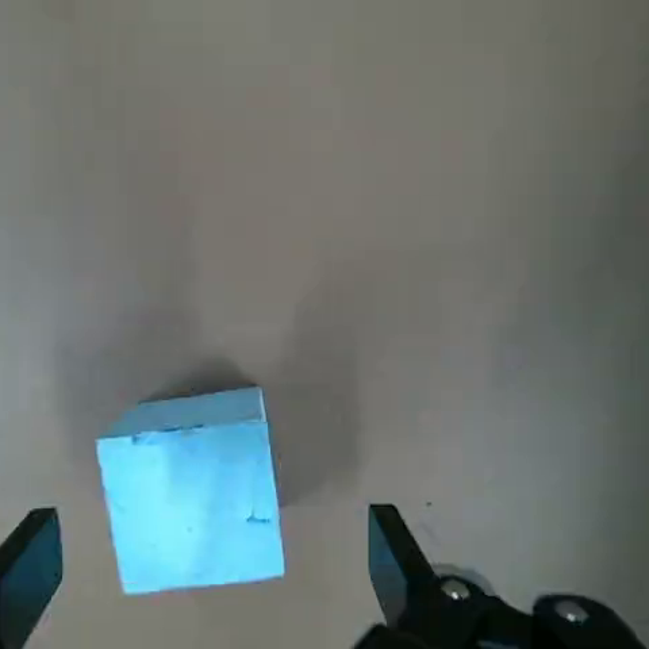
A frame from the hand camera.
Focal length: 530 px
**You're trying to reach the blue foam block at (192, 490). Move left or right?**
left

